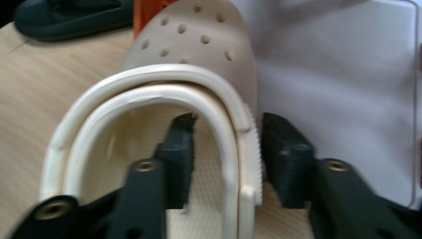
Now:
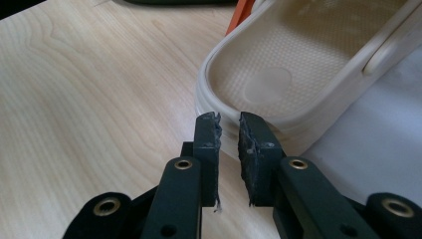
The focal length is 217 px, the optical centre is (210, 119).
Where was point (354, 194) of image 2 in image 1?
hidden
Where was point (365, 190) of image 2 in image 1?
hidden
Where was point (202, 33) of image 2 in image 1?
[121, 56]
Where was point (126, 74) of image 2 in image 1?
[53, 112]
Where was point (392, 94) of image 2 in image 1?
[286, 69]
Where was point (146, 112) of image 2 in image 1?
hidden
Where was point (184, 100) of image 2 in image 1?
hidden
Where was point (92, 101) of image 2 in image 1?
[21, 147]
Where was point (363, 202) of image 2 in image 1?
hidden
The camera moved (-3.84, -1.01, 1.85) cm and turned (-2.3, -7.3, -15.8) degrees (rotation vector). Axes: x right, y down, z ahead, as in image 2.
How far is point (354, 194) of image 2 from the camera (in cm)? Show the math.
Match in image 1: hidden, so can't triangulate
Depth by eye: about 13.6 cm
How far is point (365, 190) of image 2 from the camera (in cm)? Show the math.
Match in image 1: hidden, so can't triangulate
Depth by eye: about 13.6 cm
